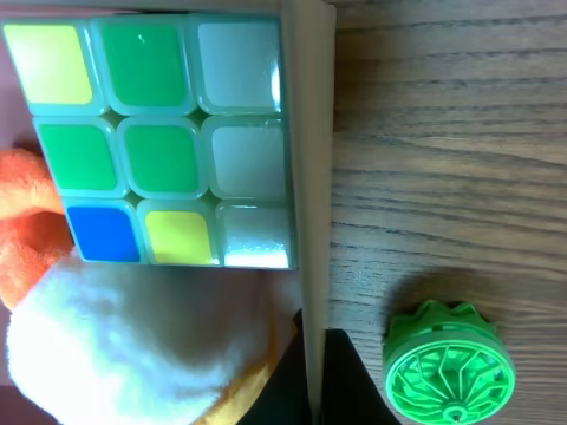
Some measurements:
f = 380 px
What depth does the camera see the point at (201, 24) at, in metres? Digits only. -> 0.072
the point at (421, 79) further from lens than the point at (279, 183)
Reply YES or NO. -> YES
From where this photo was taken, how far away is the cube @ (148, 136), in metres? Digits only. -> 0.084
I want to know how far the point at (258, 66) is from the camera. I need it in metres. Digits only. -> 0.074
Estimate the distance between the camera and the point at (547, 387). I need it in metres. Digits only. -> 0.170
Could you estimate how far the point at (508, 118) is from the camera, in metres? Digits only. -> 0.121
